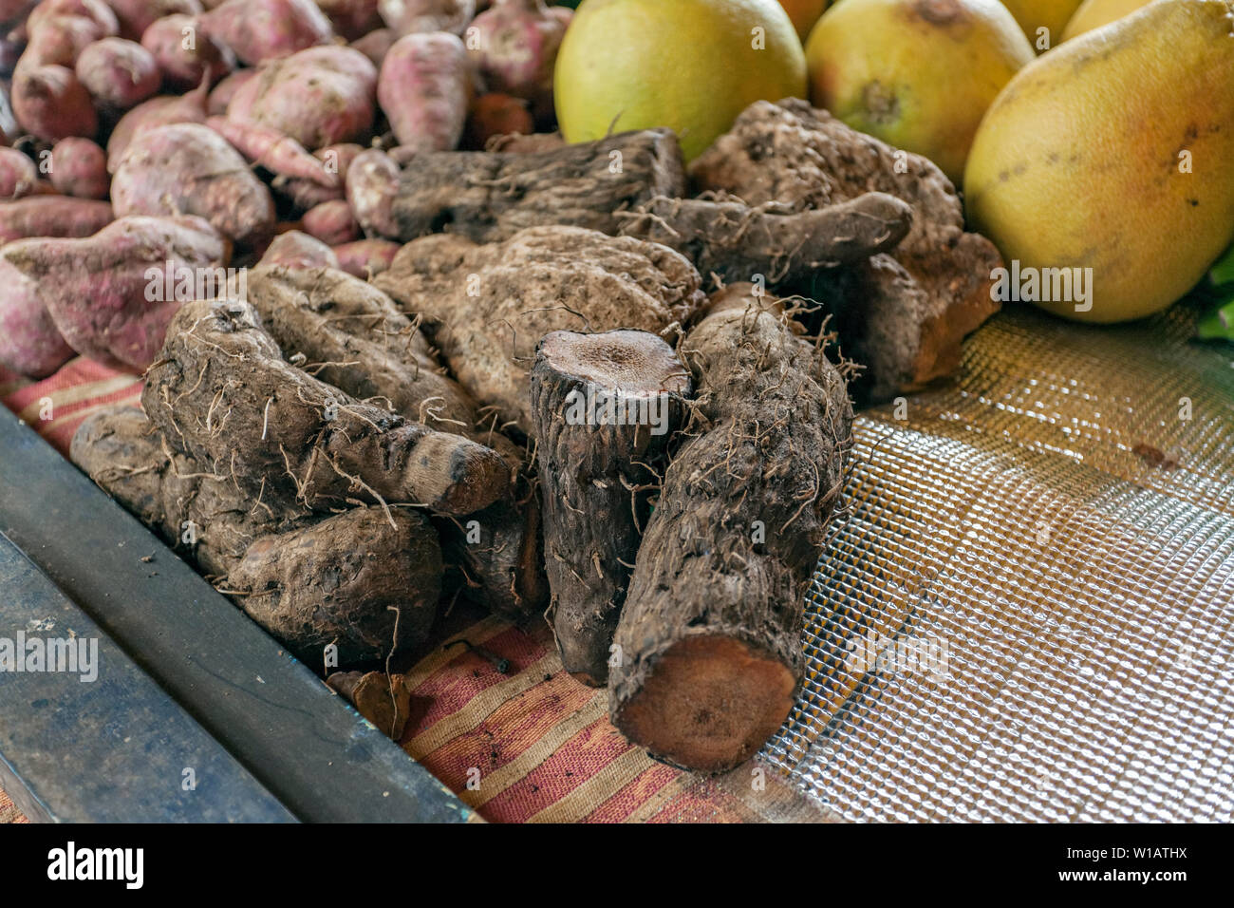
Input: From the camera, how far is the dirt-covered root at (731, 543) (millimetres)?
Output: 545 millimeters.
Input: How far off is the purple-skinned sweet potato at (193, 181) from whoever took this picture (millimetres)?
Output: 926 millimeters.
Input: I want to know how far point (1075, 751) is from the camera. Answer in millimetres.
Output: 574 millimeters.
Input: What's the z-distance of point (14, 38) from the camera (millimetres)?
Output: 1074 millimeters.
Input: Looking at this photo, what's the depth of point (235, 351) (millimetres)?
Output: 632 millimeters.
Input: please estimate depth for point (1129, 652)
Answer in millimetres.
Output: 614 millimeters.
